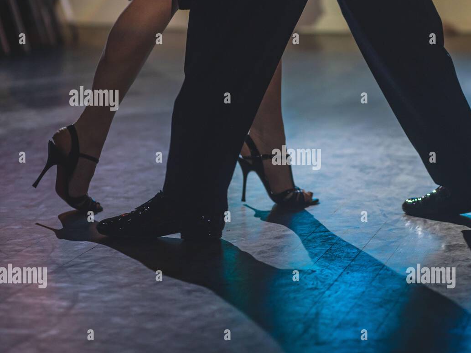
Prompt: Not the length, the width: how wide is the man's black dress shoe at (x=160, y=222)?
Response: ~0.09 metres

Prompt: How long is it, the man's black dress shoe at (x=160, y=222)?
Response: ~0.28 metres

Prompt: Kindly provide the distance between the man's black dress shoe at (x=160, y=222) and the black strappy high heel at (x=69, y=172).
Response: ~0.33 metres

